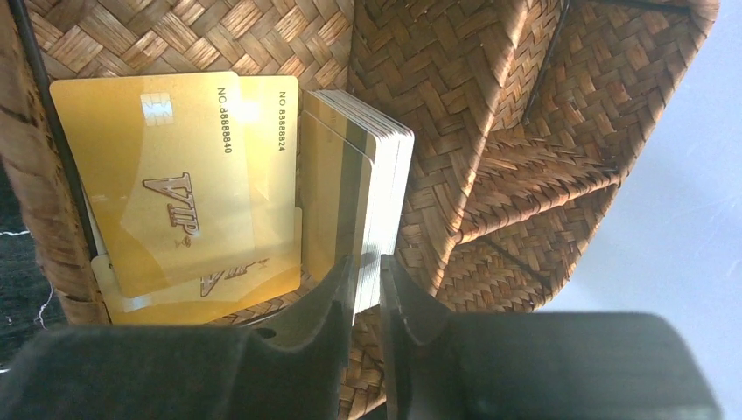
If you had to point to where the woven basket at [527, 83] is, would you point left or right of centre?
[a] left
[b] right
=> [b] right
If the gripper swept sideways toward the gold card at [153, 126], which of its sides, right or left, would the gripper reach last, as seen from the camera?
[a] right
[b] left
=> [b] left
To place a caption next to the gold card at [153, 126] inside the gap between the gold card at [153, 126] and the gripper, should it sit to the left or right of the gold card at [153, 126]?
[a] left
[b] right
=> [b] right
